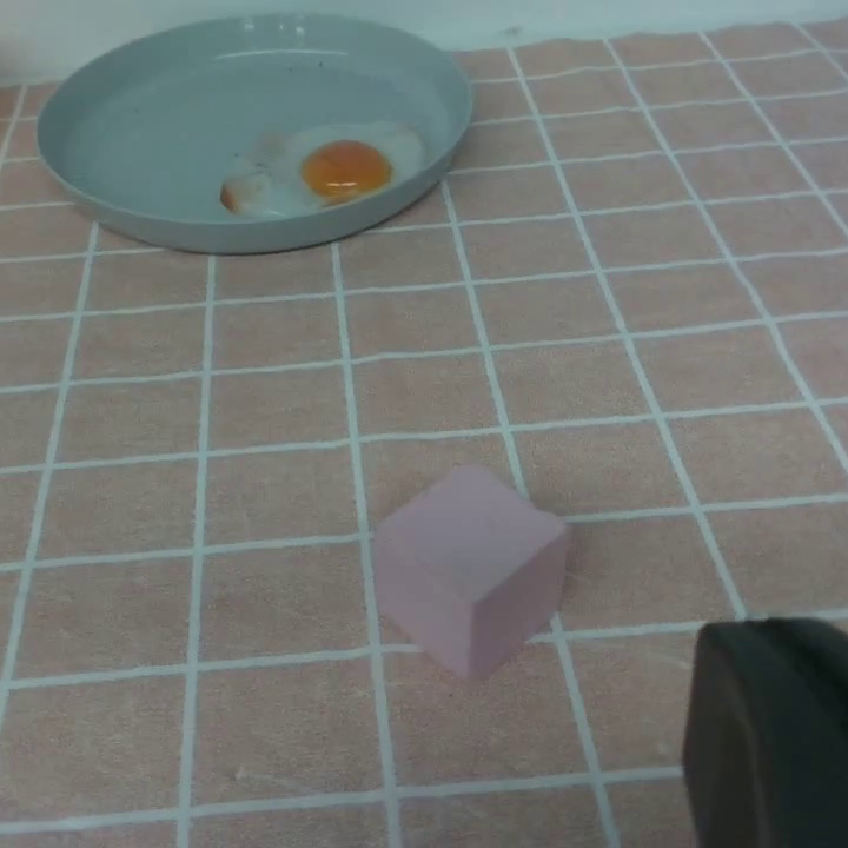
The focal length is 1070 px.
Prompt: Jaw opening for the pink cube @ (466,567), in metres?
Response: Width-wise, the pink cube @ (466,567) comes in at 0.049 metres.

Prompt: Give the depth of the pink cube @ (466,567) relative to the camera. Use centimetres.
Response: The z-distance from the camera to the pink cube @ (466,567) is 25.0 centimetres.

